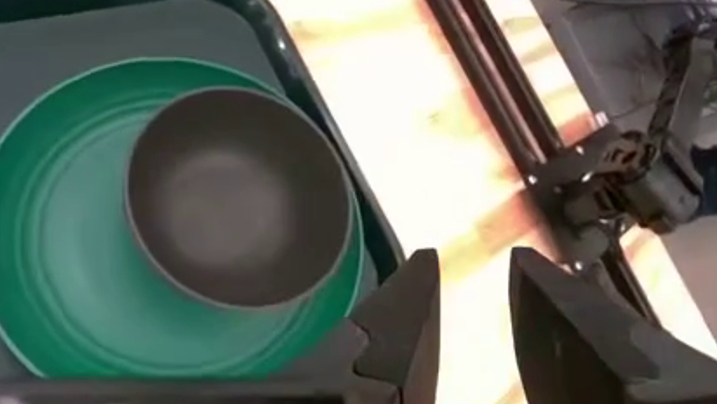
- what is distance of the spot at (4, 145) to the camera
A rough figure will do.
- It's 14 in away.
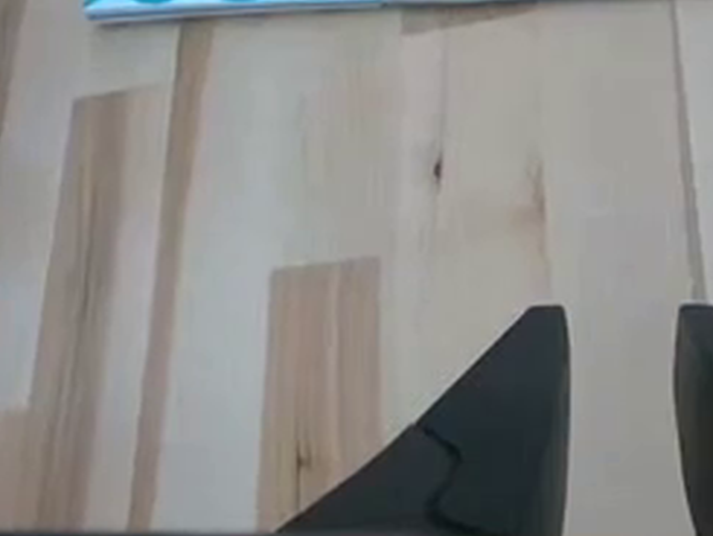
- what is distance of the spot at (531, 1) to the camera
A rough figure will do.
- It's 11 in away.
